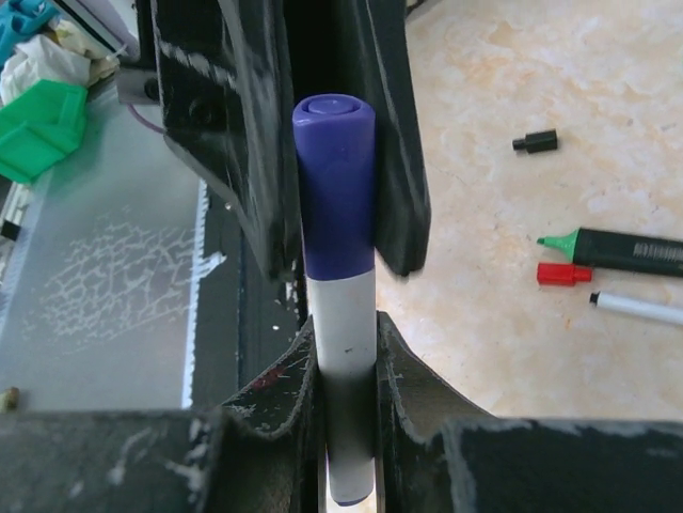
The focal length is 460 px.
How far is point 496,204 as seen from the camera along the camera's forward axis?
0.361 m

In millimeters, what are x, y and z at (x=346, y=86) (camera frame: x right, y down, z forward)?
(1, -34, 91)

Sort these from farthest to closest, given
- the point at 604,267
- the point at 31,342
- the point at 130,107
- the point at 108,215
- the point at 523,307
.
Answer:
the point at 130,107, the point at 108,215, the point at 31,342, the point at 523,307, the point at 604,267

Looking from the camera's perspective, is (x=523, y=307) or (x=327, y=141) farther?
(x=523, y=307)

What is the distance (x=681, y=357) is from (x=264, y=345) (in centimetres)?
30.9

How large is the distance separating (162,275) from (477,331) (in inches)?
14.15

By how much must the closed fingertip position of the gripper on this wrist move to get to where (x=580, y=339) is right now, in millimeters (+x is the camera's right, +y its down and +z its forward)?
(149, 32, 138)

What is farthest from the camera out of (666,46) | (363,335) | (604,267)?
(666,46)

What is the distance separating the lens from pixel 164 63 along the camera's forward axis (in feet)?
0.397

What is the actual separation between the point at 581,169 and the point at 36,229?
767 millimetres

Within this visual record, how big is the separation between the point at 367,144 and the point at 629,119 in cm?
34.9

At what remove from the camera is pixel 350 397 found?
0.339 ft

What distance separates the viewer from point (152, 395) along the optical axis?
0.449m

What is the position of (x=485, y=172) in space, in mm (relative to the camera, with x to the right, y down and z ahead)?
(120, -70, 381)

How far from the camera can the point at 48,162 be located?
0.812 metres

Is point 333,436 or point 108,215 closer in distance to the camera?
point 333,436

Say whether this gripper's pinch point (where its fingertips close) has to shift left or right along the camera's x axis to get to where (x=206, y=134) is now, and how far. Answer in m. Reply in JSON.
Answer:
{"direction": "left", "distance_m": 0.039}

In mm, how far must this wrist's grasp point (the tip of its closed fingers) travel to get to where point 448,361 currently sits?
197

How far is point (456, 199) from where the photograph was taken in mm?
382

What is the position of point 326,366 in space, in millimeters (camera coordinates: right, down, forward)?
(-3, 24, 102)

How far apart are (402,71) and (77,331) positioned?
23.14 inches

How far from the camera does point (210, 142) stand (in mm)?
118

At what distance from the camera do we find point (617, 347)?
274 millimetres

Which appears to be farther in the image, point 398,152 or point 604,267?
point 604,267

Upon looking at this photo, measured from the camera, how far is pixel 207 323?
0.455m

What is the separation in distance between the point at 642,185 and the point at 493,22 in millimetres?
243

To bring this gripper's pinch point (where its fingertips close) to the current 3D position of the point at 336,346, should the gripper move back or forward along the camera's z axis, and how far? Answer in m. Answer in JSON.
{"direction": "back", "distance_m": 0.051}
